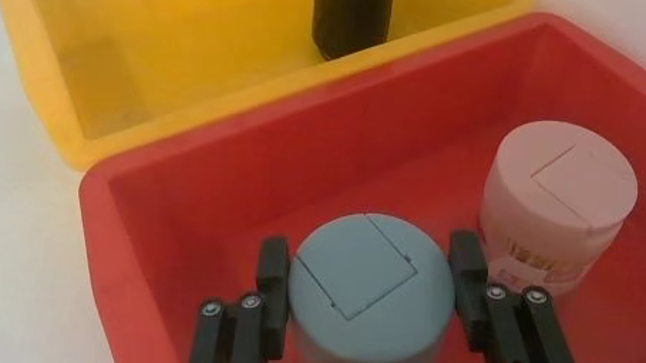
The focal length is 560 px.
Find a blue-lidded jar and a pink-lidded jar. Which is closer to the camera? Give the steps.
Blue-lidded jar: at (369, 285), depth ≈ 16.0 cm
Pink-lidded jar: at (558, 200), depth ≈ 18.2 cm
Depths: 16.0 < 18.2
Closer to the camera: blue-lidded jar
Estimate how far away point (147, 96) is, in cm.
32.5
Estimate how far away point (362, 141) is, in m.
0.255
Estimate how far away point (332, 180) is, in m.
0.263
